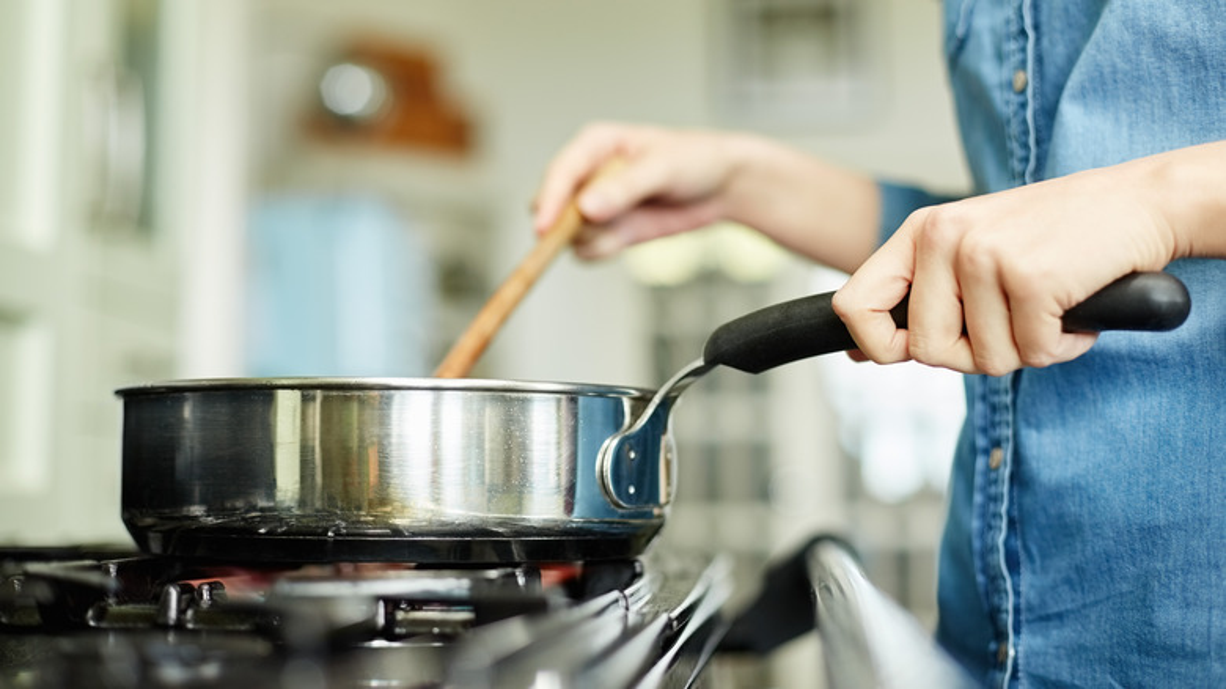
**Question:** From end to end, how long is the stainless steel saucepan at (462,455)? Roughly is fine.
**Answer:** ~41 cm

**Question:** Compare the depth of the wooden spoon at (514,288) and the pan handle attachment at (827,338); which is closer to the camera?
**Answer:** the pan handle attachment

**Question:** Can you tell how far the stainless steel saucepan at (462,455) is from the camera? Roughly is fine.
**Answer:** ~69 cm

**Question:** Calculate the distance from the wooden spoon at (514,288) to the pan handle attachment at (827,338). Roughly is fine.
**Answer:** ~27 cm

